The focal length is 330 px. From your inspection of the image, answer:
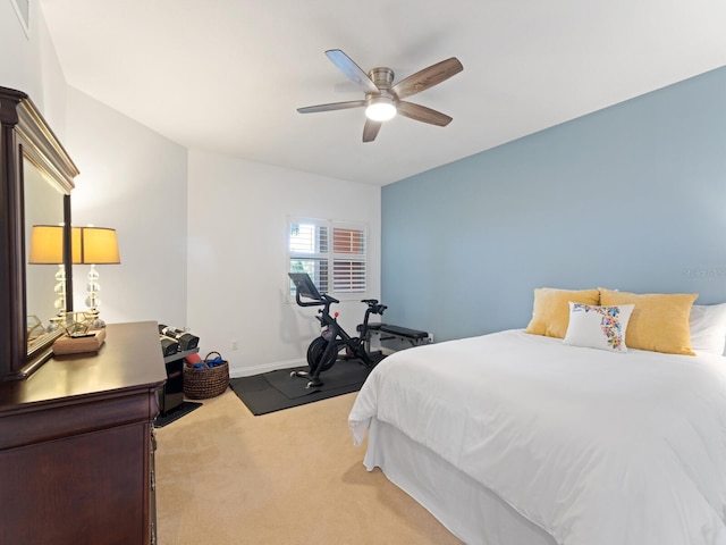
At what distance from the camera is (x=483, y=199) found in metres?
3.75

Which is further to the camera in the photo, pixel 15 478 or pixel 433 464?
pixel 433 464

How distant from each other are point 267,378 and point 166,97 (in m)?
2.97

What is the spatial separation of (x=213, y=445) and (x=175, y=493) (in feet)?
1.67

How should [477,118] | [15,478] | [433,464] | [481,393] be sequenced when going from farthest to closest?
[477,118] > [433,464] > [481,393] > [15,478]

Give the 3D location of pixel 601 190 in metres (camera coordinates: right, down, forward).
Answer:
(2.05, -0.71, 2.81)

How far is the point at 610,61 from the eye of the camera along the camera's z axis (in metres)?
2.13

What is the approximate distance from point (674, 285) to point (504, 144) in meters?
1.99

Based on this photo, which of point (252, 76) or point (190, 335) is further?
point (190, 335)

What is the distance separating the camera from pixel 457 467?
5.07 ft

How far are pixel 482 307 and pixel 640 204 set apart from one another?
1.70 meters

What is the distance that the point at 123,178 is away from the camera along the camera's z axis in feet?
9.90

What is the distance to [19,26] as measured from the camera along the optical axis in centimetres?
147

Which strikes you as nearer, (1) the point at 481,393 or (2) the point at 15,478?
(2) the point at 15,478

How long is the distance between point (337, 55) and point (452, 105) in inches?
51.8

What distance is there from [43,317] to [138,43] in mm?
1677

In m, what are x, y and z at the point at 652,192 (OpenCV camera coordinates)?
(2.24, -0.62, 2.53)

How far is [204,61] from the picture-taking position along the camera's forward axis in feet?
6.95

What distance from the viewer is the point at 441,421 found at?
5.46 ft

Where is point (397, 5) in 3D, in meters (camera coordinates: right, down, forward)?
(0.18, -1.37, 1.67)

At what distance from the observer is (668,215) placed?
8.02 ft

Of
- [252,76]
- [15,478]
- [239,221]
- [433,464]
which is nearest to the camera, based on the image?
[15,478]

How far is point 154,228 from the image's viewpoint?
3297mm
